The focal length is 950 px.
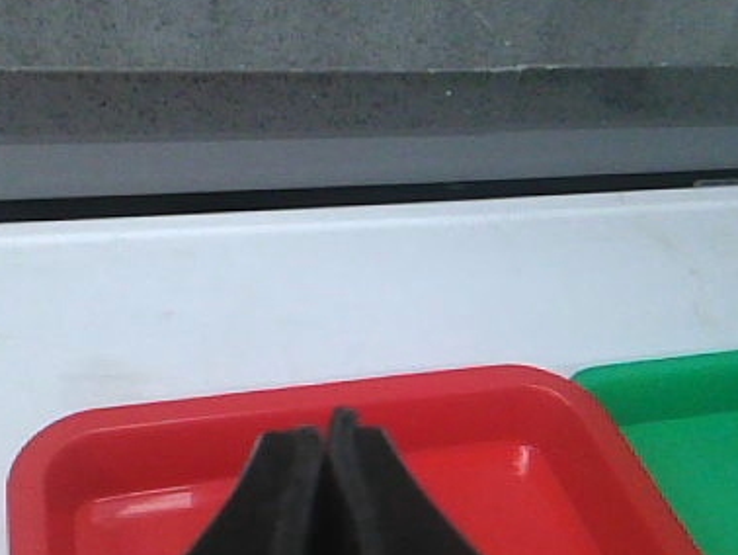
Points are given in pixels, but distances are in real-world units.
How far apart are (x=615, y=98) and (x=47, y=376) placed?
37.3 centimetres

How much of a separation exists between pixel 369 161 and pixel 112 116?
0.529ft

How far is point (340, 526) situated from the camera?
103 mm

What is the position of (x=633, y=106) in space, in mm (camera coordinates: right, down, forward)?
(165, -107, 608)

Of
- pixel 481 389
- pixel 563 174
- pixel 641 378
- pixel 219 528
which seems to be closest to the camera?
pixel 219 528

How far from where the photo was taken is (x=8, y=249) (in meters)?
0.514

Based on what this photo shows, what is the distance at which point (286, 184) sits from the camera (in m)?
0.583

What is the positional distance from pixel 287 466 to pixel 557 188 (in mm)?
567

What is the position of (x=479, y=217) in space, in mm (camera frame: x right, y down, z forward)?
(70, -38, 613)

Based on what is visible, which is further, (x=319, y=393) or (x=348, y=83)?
(x=348, y=83)

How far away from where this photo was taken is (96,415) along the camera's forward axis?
0.396 m

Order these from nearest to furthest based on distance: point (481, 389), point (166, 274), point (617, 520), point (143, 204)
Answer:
point (617, 520), point (481, 389), point (166, 274), point (143, 204)

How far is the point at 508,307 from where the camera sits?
0.546 metres

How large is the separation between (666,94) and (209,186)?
0.289 meters

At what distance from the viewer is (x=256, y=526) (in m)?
0.093

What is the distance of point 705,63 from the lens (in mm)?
609

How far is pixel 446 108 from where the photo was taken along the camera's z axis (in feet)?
1.845

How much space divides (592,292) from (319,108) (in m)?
0.192

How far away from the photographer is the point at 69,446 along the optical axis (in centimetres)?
38.3

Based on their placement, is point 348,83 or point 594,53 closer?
point 348,83

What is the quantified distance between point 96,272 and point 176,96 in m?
0.104

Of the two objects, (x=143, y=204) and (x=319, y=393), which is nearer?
(x=319, y=393)

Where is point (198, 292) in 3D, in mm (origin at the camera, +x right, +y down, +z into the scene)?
(-92, 8, 514)
